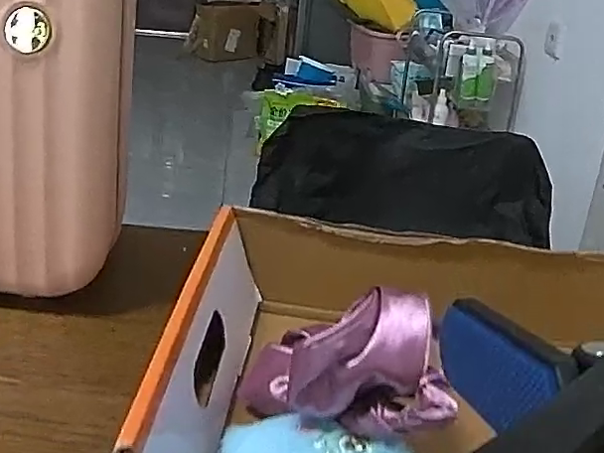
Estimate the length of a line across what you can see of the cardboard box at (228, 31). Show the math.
Real size ≈ 40.6 cm
Opposite edges: (190, 31), (260, 31)
Apparent size = 260 - 190 = 70 px
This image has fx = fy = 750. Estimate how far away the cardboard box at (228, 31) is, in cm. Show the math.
Depth = focal length * real size / apparent size = 750 * 40.6 / 70 = 435.0 cm
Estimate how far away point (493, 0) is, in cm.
218.0
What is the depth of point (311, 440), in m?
0.295
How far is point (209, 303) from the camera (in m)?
0.365
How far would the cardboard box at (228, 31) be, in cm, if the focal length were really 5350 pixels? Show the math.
Depth = focal length * real size / apparent size = 5350 * 40.6 / 70 = 3103.0 cm
